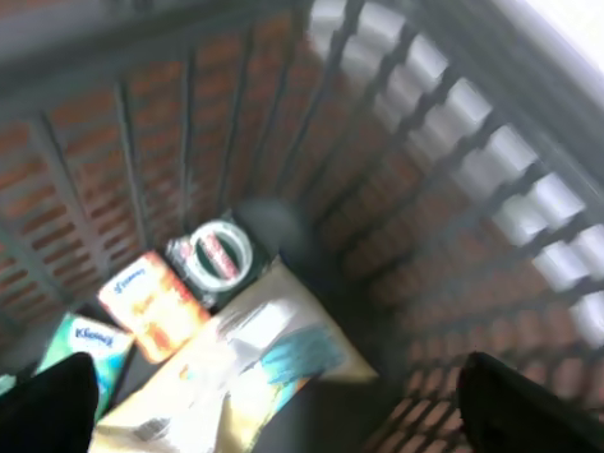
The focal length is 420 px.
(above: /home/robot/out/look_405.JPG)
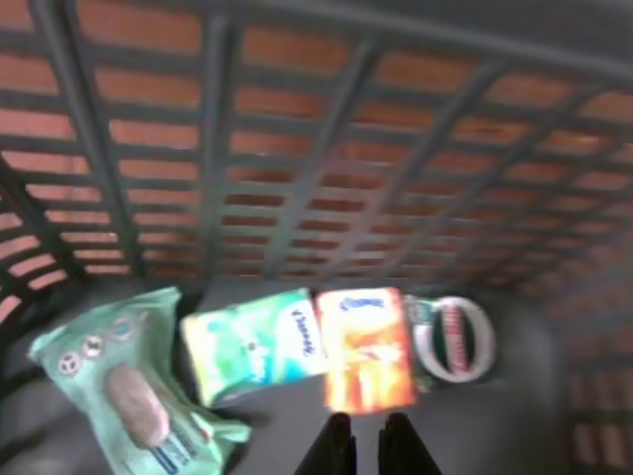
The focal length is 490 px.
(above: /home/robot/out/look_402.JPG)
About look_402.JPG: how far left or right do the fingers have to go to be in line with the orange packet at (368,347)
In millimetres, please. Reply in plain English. Approximately 3 millimetres to the right.
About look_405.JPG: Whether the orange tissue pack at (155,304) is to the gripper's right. no
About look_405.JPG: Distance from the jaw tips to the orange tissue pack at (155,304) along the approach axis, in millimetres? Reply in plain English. Roughly 200 millimetres ahead of the tips.
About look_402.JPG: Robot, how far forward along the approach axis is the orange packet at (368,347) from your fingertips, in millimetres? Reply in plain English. 168 millimetres in the pointing direction.
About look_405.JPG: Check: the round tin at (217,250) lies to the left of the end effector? yes
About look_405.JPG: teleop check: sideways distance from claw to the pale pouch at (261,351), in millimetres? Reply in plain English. Looks like 11 millimetres to the left.
